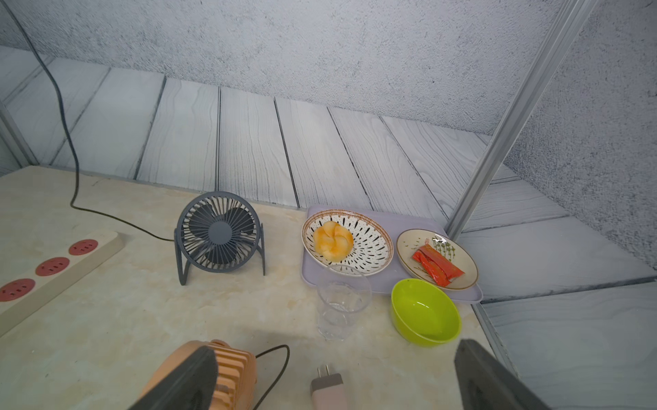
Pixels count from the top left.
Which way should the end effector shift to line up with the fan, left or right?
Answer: left
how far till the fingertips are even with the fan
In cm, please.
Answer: 26.4
